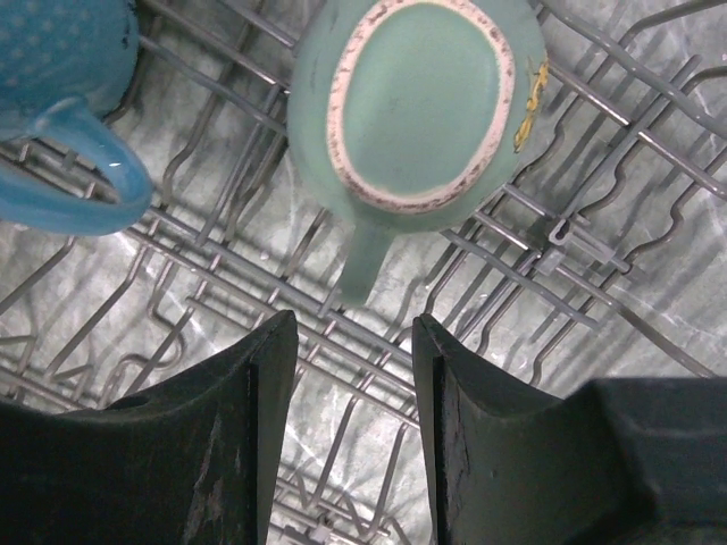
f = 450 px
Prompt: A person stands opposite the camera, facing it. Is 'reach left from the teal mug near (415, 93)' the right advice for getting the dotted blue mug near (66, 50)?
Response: no

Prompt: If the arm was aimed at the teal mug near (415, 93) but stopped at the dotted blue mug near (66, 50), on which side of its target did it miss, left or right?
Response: left

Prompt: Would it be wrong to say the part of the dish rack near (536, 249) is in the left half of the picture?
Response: yes

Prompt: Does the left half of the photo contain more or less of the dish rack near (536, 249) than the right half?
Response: less

